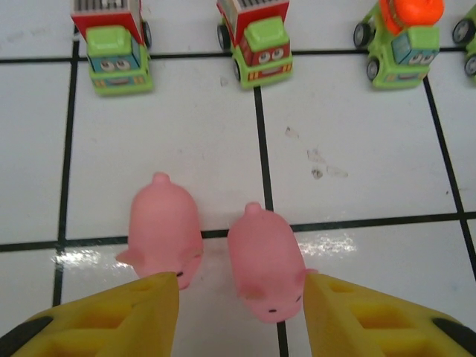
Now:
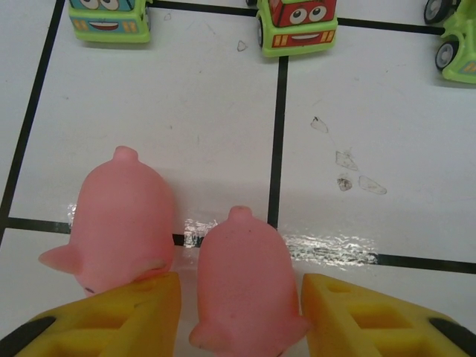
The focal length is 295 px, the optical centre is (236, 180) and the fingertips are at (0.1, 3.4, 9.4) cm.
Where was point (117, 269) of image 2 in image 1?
[170, 259]
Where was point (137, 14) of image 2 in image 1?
[143, 70]
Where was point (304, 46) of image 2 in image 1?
[271, 77]
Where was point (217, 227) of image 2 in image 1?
[239, 220]
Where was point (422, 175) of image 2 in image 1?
[371, 158]
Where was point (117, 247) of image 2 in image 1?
[168, 243]
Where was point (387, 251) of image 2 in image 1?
[356, 217]
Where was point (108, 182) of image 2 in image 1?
[153, 199]
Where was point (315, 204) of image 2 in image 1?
[298, 191]
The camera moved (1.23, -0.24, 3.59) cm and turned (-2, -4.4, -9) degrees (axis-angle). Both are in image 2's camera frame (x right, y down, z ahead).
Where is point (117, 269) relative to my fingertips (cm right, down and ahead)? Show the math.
Same point in image 1: (170, 259)
Lens distortion: small
With the camera's turn undone = (170, 259) rotated by (2, 4.4, 9) degrees = (183, 238)
Parallax in x = 183 - 117 = 66 px
Pixels from centre = 183 - 236 = -53 px
Depth = (focal length * move right - pixels from centre * move ahead) / parallax = (295 * 1.23 - (-53) * 3.59) / 66 = (362.85 - (-190.27)) / 66 = 553.12 / 66 = 8.4 cm
Right of the camera = (x - centre x) * depth / focal length = (117 - 236) * 8.4 / 295 = -3.4 cm
Down from the camera = (y - centre y) * depth / focal length = (269 - 180) * 8.4 / 295 = 2.5 cm
From the fingertips = (right, down, depth) - fingertips = (-3.4, 2.5, 8.4) - (0.1, 3.4, 9.4) = (-3.5, -0.9, -1.0) cm
Would the fingertips close on that exact spot? maybe
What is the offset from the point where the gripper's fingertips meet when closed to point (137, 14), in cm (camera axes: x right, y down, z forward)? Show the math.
Same point in image 1: (143, 70)
Lens distortion: small
With the camera's turn undone = (143, 70) rotated by (2, 4.4, 9) degrees = (185, 49)
Parallax in x = 185 - 137 = 48 px
Pixels from centre = 185 - 236 = -51 px
Depth = (focal length * move right - pixels from centre * move ahead) / parallax = (295 * 1.23 - (-51) * 3.59) / 48 = (362.85 - (-183.09)) / 48 = 545.94 / 48 = 11.4 cm
Right of the camera = (x - centre x) * depth / focal length = (137 - 236) * 11.4 / 295 = -3.8 cm
Down from the camera = (y - centre y) * depth / focal length = (14 - 180) * 11.4 / 295 = -6.4 cm
From the fingertips = (right, down, depth) - fingertips = (-3.8, -6.4, 11.4) - (0.1, 3.4, 9.4) = (-3.9, -9.8, 2.0) cm
Would the fingertips close on that exact spot? no
